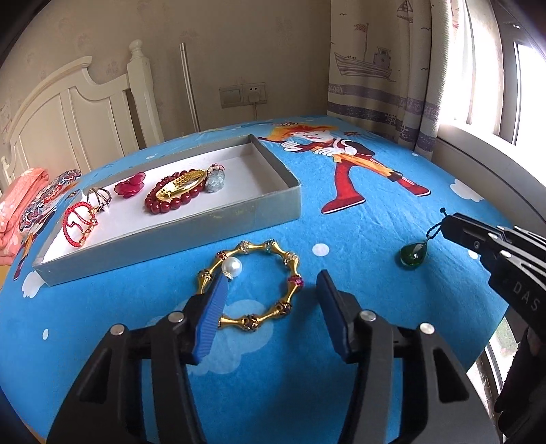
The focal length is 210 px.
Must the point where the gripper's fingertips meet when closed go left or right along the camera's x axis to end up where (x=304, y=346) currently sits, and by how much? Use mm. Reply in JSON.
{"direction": "right", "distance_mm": 17}

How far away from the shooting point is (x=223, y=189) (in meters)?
0.222

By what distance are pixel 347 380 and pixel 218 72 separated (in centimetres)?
87.2

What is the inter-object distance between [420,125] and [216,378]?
443 millimetres

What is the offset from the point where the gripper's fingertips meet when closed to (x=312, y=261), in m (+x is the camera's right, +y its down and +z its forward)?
(0.028, -0.010, 0.012)

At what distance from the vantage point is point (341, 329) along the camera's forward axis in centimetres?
7.1

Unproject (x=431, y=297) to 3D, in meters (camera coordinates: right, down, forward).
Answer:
(0.106, 0.048, 0.105)

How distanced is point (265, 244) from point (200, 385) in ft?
0.336

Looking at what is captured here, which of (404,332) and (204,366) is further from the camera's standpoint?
(204,366)

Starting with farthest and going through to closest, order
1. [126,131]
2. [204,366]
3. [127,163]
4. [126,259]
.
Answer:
[126,131]
[127,163]
[126,259]
[204,366]

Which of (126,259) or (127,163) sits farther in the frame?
(127,163)

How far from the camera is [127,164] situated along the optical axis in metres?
0.361

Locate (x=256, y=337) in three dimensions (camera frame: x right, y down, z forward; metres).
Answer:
(-0.009, 0.062, 0.104)

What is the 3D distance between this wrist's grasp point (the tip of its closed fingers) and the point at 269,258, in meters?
0.021

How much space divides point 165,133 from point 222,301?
0.857m

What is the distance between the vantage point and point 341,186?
0.216 m

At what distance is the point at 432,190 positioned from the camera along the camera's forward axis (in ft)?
0.661

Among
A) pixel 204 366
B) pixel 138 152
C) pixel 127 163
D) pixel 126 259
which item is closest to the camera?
pixel 204 366

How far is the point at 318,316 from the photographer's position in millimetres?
110

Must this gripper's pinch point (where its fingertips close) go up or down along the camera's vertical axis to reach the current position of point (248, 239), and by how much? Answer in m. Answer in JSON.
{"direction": "up", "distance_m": 0.024}

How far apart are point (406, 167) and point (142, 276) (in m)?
0.337

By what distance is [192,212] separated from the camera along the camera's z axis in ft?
0.641

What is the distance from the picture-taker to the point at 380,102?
1.399ft

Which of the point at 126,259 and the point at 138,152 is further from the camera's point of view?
the point at 138,152

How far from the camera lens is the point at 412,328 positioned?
93 millimetres

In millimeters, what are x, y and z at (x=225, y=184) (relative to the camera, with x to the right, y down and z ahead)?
(-53, -45, 230)

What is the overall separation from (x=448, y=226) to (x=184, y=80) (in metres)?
0.794
